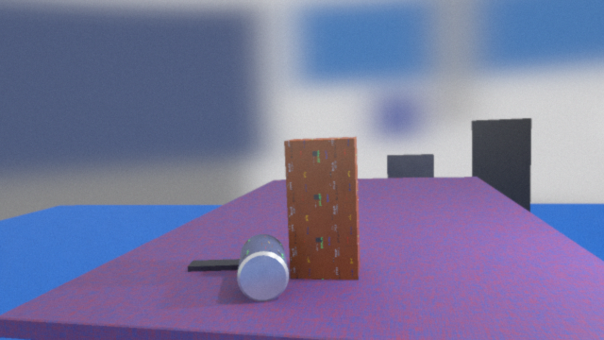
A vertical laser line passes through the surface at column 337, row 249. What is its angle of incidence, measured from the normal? 90°.
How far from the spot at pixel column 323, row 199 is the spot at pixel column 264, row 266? 14.5 centimetres.
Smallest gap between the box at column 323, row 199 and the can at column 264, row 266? 0.6 centimetres.
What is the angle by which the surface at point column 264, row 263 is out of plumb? 0°.
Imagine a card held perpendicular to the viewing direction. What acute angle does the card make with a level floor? 84°.
